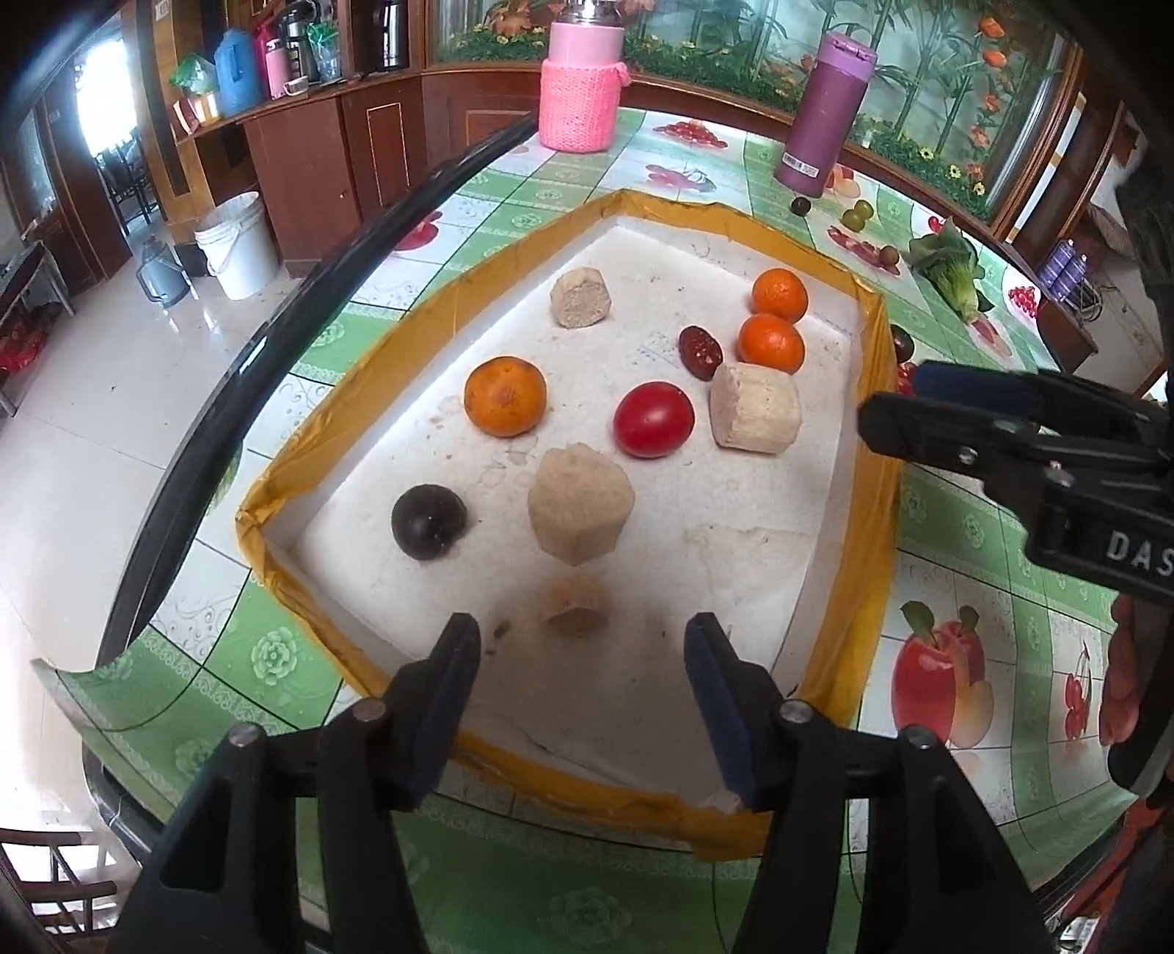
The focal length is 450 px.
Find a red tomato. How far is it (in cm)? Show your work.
Location: (654, 420)
Opposite edges: (613, 420), (695, 420)
Apparent span = 695 - 613 = 82 px
Actual span ≈ 3.2 cm
Distance = focal length × actual span / apparent span = 450 × 3.2 / 82 = 17.6 cm
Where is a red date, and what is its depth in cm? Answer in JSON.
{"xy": [699, 353], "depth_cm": 19.9}
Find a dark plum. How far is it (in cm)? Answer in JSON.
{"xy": [428, 522], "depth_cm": 14.1}
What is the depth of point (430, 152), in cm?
101.8
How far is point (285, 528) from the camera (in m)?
0.138
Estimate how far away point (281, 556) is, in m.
0.130
